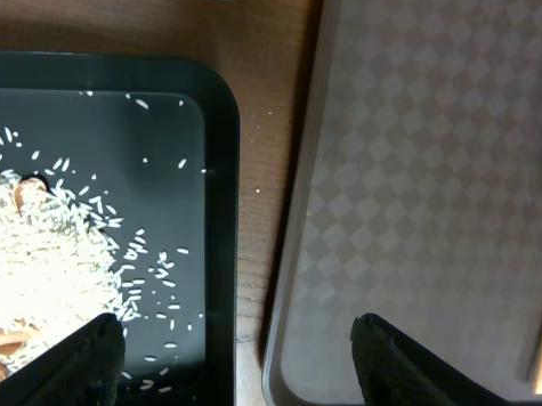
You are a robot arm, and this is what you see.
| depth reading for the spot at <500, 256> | 0.254 m |
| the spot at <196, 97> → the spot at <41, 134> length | 0.076 m |
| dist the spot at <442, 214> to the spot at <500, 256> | 0.056 m |
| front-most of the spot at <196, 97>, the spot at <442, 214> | the spot at <196, 97> |
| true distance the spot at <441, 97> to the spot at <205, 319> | 0.184 m |
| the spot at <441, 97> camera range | 0.221 m |
